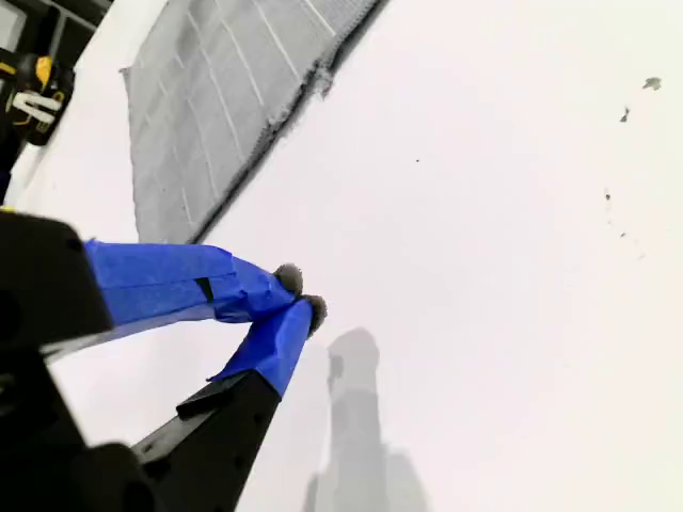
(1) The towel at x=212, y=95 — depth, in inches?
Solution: Its depth is about 11.4 inches.
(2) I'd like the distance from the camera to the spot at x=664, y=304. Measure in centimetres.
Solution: Estimated at 9.7 centimetres.
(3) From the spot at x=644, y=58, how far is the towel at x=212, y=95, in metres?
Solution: Just about 0.236 metres.
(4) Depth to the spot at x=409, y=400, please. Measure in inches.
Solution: The spot at x=409, y=400 sits about 5.3 inches away.
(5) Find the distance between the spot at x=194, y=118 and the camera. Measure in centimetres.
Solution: 29.8 centimetres, roughly.
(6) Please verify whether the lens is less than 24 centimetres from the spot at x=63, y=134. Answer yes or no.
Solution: no
